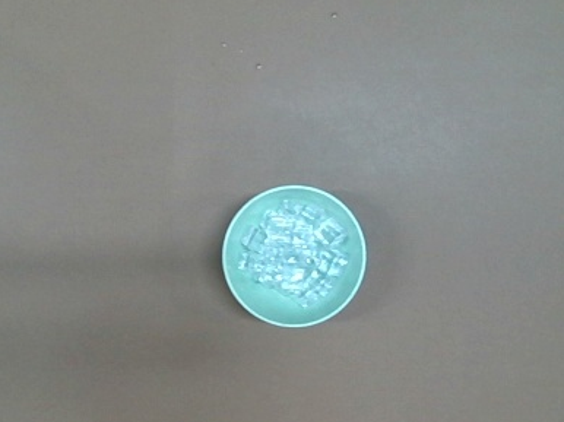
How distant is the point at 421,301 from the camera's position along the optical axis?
23.12 inches

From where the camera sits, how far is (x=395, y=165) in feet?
1.904

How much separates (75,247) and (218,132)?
0.628 feet

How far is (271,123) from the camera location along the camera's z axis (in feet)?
1.893

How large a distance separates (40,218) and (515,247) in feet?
1.609

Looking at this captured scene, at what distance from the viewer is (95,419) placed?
0.590 meters

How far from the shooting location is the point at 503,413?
1.951ft

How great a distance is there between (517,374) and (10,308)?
54.3cm

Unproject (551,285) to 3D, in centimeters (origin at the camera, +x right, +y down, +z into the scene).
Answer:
(27.8, 7.7, 58.8)

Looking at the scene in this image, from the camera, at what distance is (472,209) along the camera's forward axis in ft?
1.914

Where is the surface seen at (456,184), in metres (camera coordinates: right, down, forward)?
(0.176, -0.026, 0.582)

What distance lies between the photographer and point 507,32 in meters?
0.575

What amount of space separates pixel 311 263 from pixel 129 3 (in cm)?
31.4

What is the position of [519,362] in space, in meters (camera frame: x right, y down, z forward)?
(0.250, 0.160, 0.592)

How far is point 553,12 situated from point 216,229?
0.392 meters

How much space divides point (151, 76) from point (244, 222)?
175mm

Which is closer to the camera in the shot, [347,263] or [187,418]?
[347,263]

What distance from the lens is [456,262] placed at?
0.586 meters

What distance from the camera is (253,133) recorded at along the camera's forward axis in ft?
1.894
